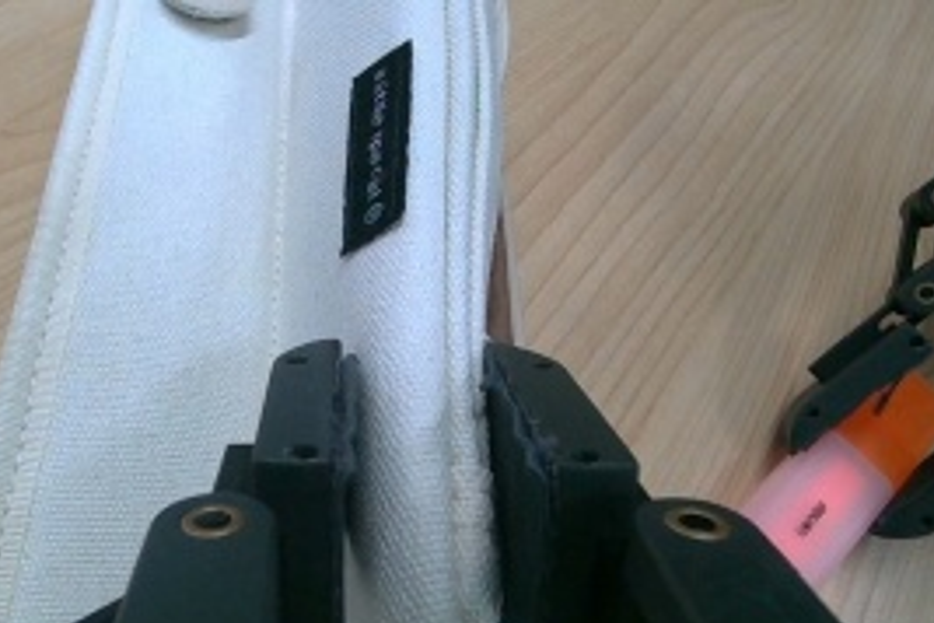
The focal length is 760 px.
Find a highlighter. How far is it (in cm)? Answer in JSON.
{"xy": [848, 481], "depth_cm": 18.7}
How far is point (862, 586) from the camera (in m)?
0.19
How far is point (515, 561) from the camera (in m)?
0.09
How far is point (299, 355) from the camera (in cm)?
10.9
